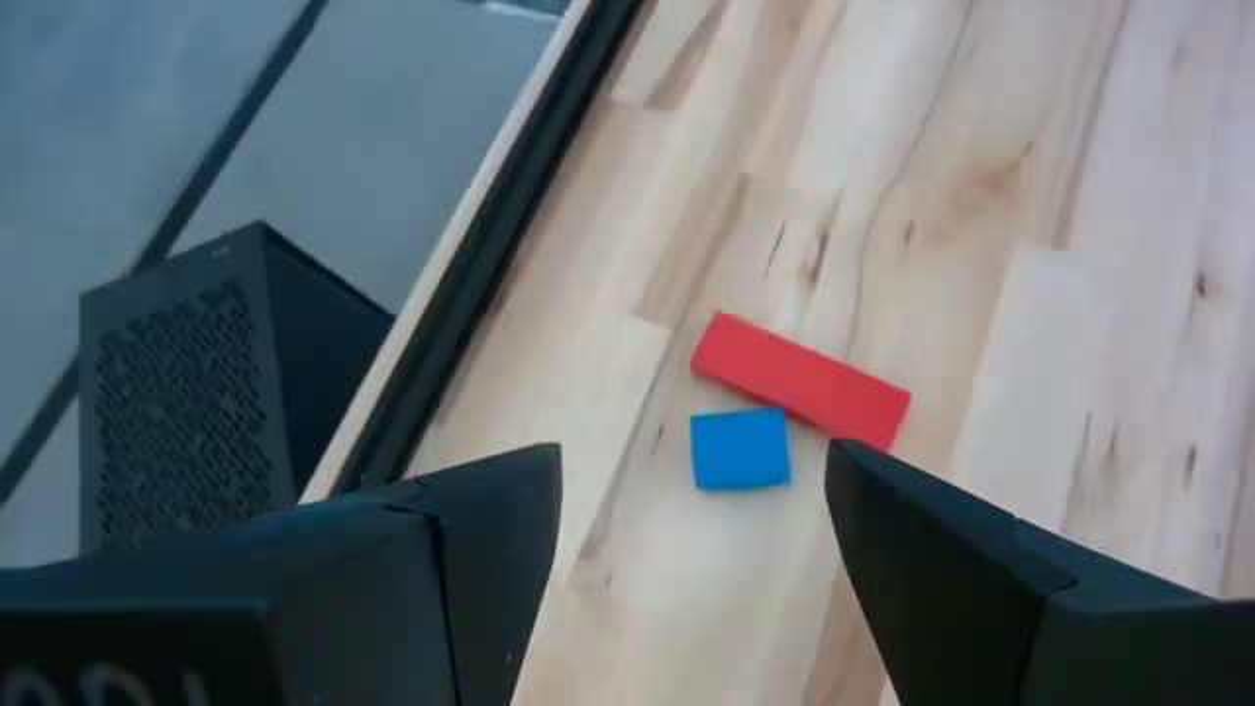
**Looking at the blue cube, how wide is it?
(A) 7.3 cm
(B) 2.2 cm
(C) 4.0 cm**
C

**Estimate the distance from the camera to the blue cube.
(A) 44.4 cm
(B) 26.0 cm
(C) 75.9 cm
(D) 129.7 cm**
B

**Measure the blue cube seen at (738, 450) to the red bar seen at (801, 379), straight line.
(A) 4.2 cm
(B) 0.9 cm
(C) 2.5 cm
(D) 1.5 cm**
A

